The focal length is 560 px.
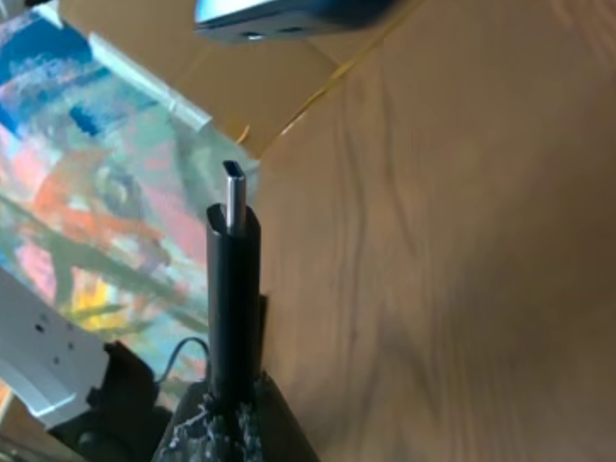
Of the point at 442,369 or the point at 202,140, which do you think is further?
the point at 202,140

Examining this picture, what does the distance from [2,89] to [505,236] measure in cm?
86.1

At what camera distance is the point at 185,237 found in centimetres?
110.4

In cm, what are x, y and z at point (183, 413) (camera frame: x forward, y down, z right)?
(7.9, 2.6, -1.8)

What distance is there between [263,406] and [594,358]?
0.941 feet

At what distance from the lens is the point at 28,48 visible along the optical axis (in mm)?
843

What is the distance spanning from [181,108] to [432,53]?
42.2 centimetres

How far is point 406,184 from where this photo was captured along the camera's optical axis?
21.50 inches

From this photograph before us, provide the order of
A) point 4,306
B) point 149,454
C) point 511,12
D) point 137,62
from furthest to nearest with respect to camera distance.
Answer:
point 137,62 > point 511,12 > point 149,454 > point 4,306

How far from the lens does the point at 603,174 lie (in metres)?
0.38

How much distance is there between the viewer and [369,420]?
0.41 metres

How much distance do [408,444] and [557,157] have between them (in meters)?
0.22

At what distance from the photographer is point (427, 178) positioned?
52.9 centimetres

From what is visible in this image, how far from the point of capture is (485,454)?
334mm

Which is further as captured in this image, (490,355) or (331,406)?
(331,406)

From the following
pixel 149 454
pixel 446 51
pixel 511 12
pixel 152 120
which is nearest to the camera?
pixel 149 454

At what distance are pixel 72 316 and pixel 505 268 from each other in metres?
1.17

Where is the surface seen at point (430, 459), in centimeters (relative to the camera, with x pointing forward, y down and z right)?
(35.9, 14.0, 7.3)

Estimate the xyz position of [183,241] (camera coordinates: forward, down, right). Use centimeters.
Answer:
(111.1, 2.1, -25.6)

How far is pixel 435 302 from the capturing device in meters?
0.43

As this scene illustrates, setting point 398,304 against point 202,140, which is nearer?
point 398,304

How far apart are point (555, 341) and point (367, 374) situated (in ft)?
0.48

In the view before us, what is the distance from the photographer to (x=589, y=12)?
1.588ft
